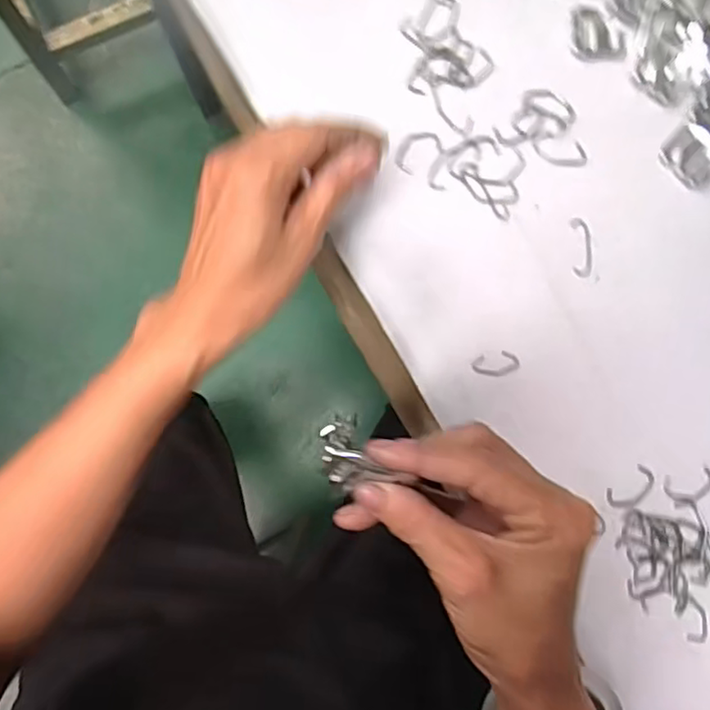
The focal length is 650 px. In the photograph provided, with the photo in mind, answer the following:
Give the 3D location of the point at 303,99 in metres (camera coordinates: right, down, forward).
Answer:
(-0.031, -0.152, 0.418)

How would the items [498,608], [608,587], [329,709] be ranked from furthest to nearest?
[608,587], [329,709], [498,608]

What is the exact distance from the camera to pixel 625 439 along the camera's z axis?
400mm

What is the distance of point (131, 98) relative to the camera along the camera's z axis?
50.26 inches

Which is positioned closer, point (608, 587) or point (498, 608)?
point (498, 608)

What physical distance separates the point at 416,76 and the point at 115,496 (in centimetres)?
30.4

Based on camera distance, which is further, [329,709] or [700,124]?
[700,124]

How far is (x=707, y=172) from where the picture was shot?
0.416 meters

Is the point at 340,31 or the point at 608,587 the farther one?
the point at 340,31

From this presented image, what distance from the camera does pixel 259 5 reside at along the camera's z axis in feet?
1.392

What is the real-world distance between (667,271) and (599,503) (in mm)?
152

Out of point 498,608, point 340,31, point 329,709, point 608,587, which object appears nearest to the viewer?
point 498,608

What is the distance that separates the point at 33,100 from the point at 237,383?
0.620m

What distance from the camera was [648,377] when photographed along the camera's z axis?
1.340 feet

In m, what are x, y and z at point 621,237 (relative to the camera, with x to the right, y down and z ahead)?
(0.166, -0.070, 0.413)

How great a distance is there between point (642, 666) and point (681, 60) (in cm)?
37.5

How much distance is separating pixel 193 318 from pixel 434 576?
0.164 m

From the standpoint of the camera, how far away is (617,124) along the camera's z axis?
41.9cm

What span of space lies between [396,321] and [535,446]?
11.5 cm

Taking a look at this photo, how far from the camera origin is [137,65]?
1.261 m

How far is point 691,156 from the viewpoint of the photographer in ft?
1.369

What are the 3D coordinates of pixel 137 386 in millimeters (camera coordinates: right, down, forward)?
(-103, 16, 313)

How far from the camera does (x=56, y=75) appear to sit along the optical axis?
115.1 cm
